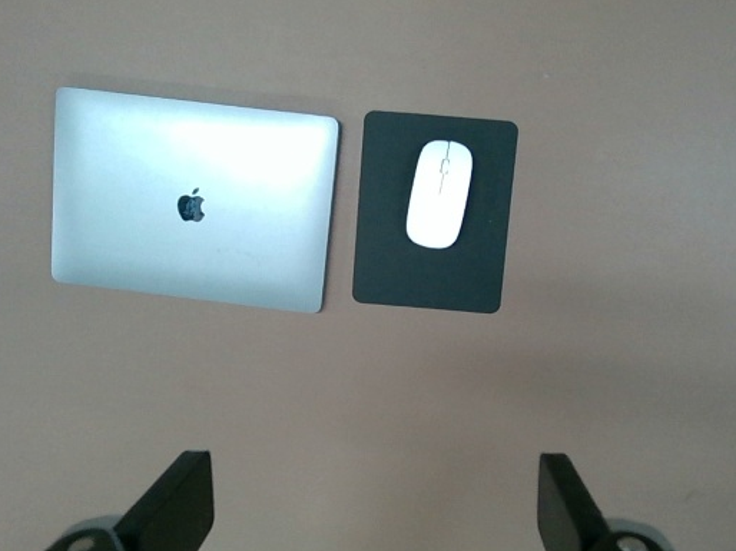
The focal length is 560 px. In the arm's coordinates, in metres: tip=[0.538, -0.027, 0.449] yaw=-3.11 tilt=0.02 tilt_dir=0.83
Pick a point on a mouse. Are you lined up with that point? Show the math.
Mouse: at (438, 193)
Spot straight below the gripper: (407, 285)
Offset right in the image ~ 0.035 m
Offset up in the image ~ 0.100 m
Image right, in the arm's axes = (cos(yaw), sin(yaw)) = (cos(-3.11), sin(-3.11)) = (-1.000, -0.032)
Image up, in the arm's axes = (-sin(yaw), cos(yaw)) = (0.032, -1.000)
Move = offset right * image right + offset up * image up = 0.035 * (-1.000, -0.032) + 0.100 * (0.032, -1.000) = (-0.032, -0.101) m
New position = tip + move = (0.538, -0.027) + (-0.032, -0.101) = (0.506, -0.128) m
Distance to move = sqrt((-0.032)**2 + (-0.101)**2) = 0.106 m
Lined up (within 0.02 m)? 0.106 >= 0.02, so no
